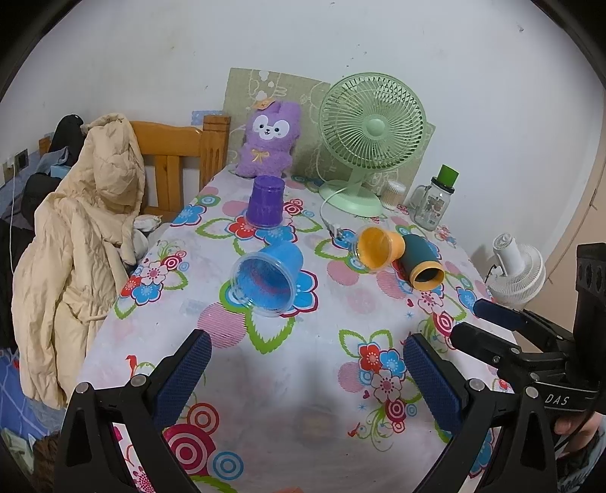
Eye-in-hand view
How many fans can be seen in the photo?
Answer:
There are two fans.
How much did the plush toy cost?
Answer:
Can't tell from the photo.
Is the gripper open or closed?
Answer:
It is open.
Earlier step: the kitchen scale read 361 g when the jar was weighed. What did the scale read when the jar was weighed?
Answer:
361 g
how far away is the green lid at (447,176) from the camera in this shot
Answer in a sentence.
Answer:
Measured from the camera, the green lid at (447,176) is 50.0 cm away.
